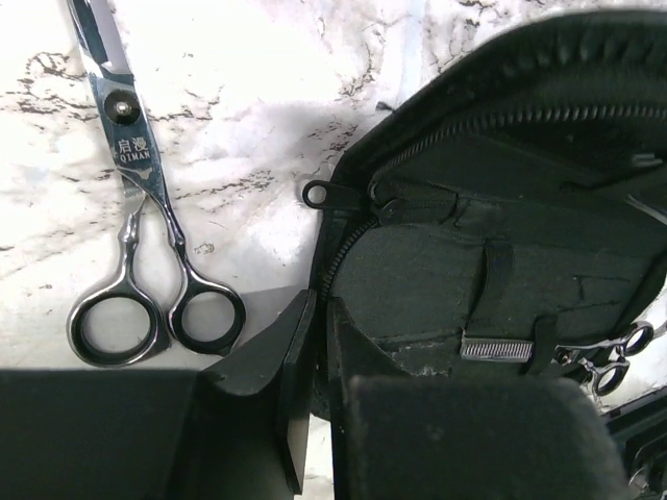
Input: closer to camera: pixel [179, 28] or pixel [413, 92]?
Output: pixel [179, 28]
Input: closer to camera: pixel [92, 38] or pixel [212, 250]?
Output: pixel [92, 38]
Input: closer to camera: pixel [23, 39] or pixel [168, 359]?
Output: pixel [23, 39]
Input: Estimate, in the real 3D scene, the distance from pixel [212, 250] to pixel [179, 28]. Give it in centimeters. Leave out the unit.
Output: 6.5
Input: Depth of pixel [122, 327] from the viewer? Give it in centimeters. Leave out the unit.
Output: 12.7
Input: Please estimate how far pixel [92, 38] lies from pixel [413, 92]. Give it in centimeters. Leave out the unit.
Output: 10.3
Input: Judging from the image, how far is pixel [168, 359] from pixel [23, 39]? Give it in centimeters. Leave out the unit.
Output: 9.8
